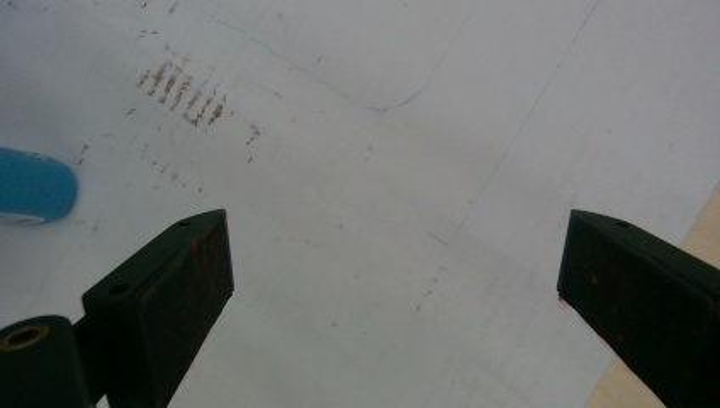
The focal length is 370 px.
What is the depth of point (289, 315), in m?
0.261
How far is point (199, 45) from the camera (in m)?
0.297
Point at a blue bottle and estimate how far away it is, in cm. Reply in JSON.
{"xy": [38, 184], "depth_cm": 26.1}
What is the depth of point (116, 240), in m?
0.280
